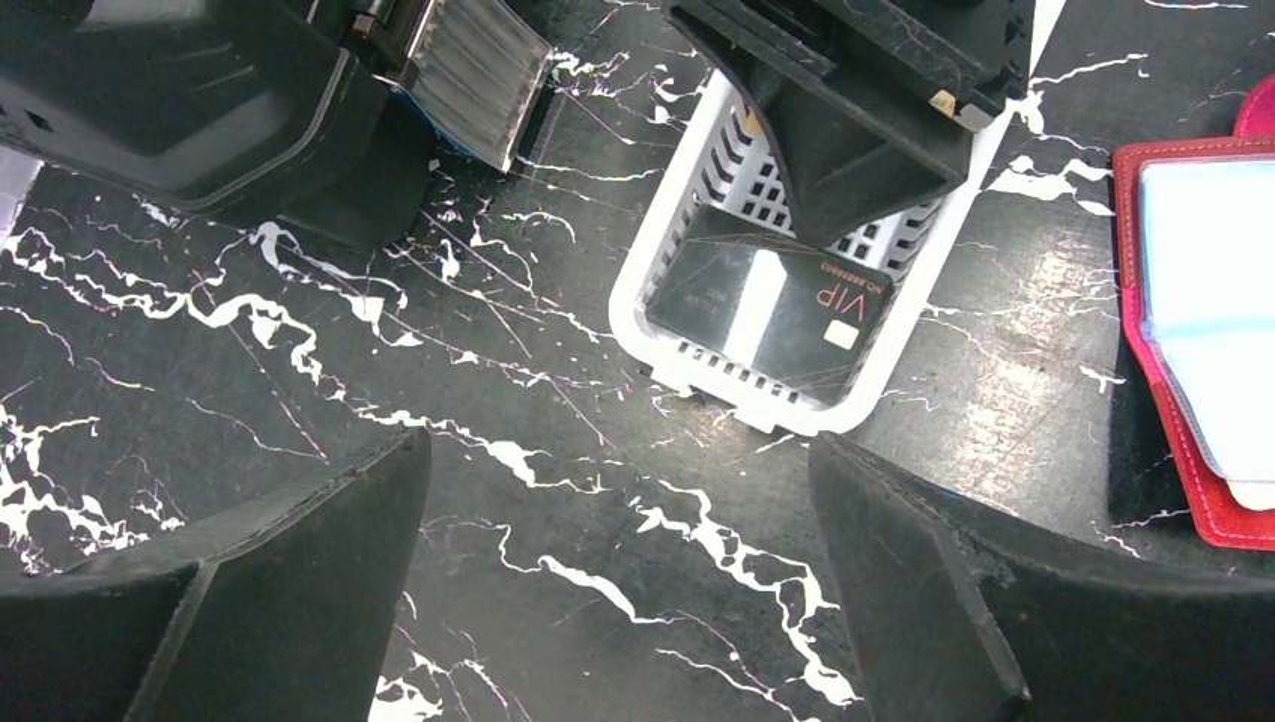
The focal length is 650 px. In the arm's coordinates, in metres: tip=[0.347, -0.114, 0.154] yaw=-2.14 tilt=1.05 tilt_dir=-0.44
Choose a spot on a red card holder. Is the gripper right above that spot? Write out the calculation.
Red card holder: pixel (1236, 527)
Going straight down, the gripper lands at: (687, 458)
Error right in the picture ≈ 0.179 m
Error up in the picture ≈ -0.023 m
Picture right, in the arm's axes = (cos(yaw), sin(yaw)) = (cos(-2.14), sin(-2.14)) = (-0.539, -0.842)
Picture up, in the arm's axes = (-sin(yaw), cos(yaw)) = (0.842, -0.539)
Move = error right × picture right + error up × picture up = 0.179 × (-0.539, -0.842) + (-0.023) × (0.842, -0.539) = (-0.116, -0.138) m
New position = tip + move = (0.347, -0.114) + (-0.116, -0.138) = (0.231, -0.252) m
Length of the move = √((-0.116)² + (-0.138)²) = 0.180 m
Lined up (within 0.02 m)? 0.180 ≥ 0.02, so no
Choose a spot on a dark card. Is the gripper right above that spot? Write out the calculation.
Dark card: pixel (758, 297)
Going straight down, the gripper lands at: (687, 458)
Error right in the picture ≈ 0.032 m
Error up in the picture ≈ 0.068 m
Picture right, in the arm's axes = (cos(yaw), sin(yaw)) = (cos(-2.14), sin(-2.14)) = (-0.539, -0.842)
Picture up, in the arm's axes = (-sin(yaw), cos(yaw)) = (0.842, -0.539)
Move = error right × picture right + error up × picture up = 0.032 × (-0.539, -0.842) + 0.068 × (0.842, -0.539) = (0.040, -0.064) m
New position = tip + move = (0.347, -0.114) + (0.040, -0.064) = (0.387, -0.178) m
Length of the move = √(0.040² + (-0.064)²) = 0.075 m
Lined up (within 0.02 m)? 0.075 ≥ 0.02, so no
